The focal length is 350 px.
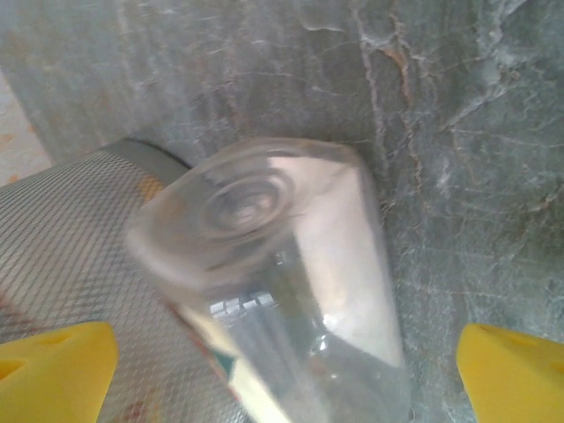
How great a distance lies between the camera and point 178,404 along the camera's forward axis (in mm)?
136

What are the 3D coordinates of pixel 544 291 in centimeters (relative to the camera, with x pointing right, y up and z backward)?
(7.6, -2.4, -10.0)

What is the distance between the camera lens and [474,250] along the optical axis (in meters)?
0.107

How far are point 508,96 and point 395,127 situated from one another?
29mm

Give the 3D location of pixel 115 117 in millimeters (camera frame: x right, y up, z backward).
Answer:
(-105, 56, -211)

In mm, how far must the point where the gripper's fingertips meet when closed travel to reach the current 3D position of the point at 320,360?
23

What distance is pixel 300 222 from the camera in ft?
0.314

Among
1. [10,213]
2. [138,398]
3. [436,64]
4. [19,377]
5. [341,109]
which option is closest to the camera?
[19,377]

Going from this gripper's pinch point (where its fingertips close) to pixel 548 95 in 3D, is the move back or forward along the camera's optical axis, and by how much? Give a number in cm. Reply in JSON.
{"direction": "back", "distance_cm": 1.9}

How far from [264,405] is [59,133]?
0.295 metres

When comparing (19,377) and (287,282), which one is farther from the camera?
(287,282)

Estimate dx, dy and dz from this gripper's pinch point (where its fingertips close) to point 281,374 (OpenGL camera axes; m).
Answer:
(-0.002, -0.014, -0.009)

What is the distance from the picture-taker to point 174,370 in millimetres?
137

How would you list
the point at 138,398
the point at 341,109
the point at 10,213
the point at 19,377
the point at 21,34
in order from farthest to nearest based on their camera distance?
the point at 21,34 > the point at 10,213 > the point at 138,398 > the point at 341,109 > the point at 19,377

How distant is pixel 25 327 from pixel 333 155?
0.413 feet

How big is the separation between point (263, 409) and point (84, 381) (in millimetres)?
59

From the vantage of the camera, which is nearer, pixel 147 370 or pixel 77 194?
pixel 147 370

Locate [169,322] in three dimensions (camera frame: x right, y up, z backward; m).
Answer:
(-0.048, -0.047, -0.142)

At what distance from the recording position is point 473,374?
0.087m

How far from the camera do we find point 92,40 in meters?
0.179

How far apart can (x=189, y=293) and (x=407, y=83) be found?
0.266 ft

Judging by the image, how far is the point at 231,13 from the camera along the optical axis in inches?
4.51

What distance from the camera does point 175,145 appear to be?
184 millimetres

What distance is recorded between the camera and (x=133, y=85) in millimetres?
177

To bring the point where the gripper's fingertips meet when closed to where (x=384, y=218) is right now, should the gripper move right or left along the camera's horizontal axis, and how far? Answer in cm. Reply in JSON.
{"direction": "right", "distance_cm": 3.5}

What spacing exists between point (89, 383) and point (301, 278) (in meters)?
0.058

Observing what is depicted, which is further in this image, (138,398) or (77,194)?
(77,194)
